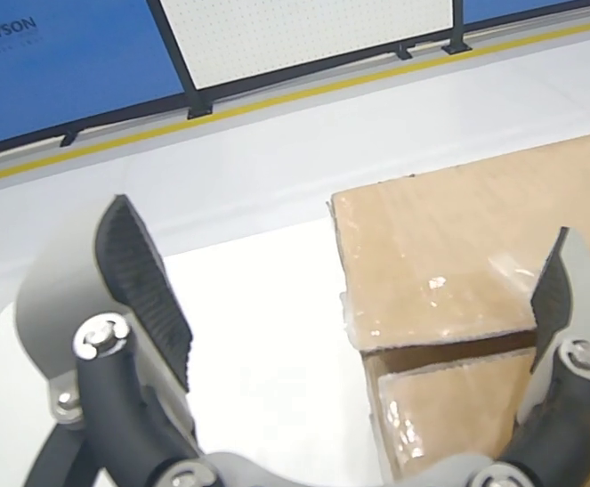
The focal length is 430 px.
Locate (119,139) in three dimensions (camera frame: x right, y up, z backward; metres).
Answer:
(-0.925, 0.553, -2.308)

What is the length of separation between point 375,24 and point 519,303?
2327 mm

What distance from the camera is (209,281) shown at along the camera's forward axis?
1.444 feet

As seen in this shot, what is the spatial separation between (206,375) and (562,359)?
12.62 inches

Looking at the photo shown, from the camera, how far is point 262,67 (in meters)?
2.219

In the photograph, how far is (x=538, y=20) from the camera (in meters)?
2.205

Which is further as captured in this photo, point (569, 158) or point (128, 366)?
point (569, 158)

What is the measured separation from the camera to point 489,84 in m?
1.877

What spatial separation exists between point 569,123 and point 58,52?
2308 mm

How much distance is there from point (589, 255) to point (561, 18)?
9.353ft

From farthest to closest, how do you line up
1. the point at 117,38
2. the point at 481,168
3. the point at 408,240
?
the point at 117,38 > the point at 481,168 > the point at 408,240

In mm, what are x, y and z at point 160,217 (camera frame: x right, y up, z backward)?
(-511, 101, -1688)

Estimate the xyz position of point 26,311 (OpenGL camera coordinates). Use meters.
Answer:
(-0.050, -0.012, -0.084)

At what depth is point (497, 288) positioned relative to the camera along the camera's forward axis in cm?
13.9

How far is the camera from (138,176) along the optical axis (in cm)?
196.8

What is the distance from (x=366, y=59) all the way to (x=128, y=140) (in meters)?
1.363

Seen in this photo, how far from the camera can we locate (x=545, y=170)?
0.188 metres

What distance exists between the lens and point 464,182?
0.197 meters

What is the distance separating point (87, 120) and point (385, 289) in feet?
8.241

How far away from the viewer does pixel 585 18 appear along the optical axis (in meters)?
2.155

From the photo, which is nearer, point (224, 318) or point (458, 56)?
point (224, 318)

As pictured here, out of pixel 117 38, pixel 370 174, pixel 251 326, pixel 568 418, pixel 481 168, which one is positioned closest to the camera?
pixel 568 418

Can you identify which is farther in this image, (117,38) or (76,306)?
(117,38)
